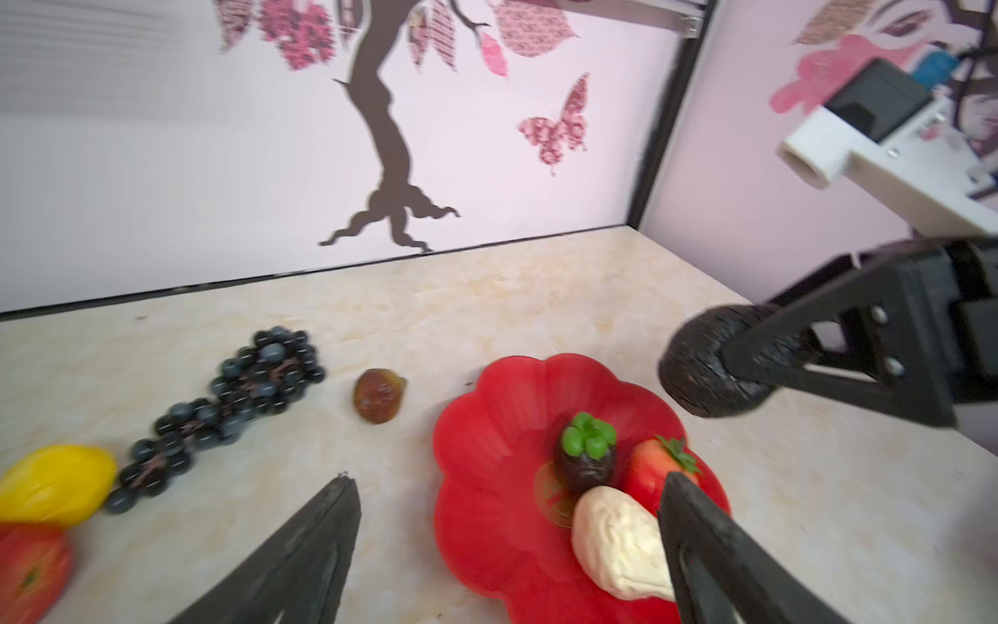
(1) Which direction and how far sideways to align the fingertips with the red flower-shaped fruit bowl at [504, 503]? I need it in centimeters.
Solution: Right by 0.1 centimetres
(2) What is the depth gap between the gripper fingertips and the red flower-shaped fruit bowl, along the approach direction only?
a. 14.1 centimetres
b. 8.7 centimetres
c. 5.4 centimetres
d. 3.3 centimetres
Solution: a
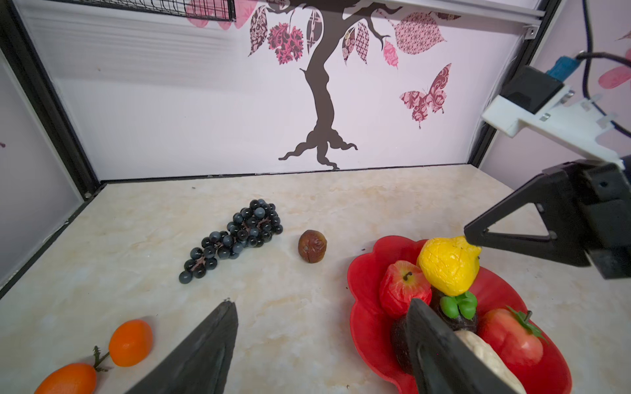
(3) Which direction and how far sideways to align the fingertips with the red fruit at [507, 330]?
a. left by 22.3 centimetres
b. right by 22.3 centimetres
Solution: b
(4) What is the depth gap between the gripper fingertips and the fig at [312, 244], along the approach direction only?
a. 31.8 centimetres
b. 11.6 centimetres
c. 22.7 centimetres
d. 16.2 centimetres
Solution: c
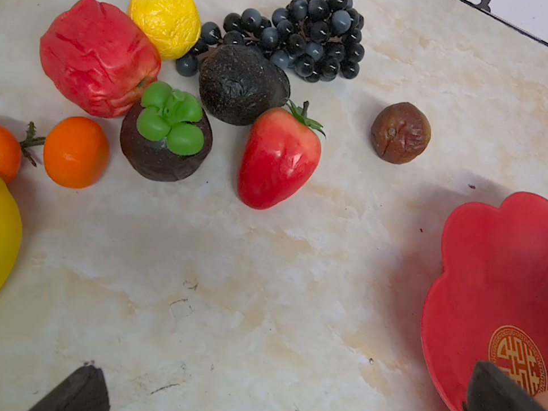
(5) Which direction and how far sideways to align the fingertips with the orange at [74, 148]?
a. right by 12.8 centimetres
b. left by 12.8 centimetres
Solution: b
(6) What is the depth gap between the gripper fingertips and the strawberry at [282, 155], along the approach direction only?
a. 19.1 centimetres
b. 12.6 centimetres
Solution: a
